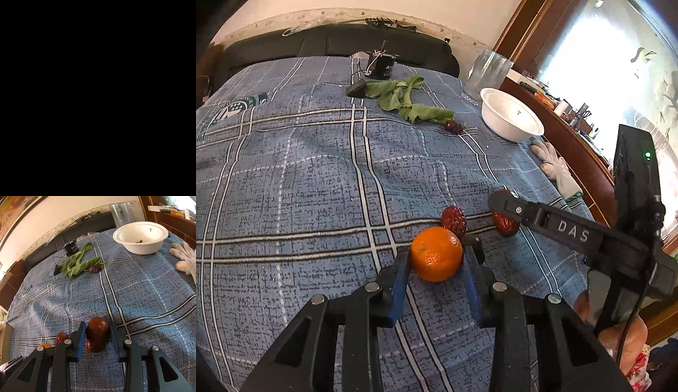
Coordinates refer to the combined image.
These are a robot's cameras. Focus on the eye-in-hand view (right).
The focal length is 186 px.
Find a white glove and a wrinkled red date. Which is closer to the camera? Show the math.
White glove: at (559, 172), depth: about 30.2 cm
Wrinkled red date: at (453, 221), depth: about 14.5 cm
Comparison: 14.5 < 30.2
Closer to the camera: wrinkled red date
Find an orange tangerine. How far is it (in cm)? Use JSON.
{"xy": [436, 254], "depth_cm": 11.0}
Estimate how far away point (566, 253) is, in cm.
19.8
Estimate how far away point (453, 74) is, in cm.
107.0
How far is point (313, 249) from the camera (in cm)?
10.2
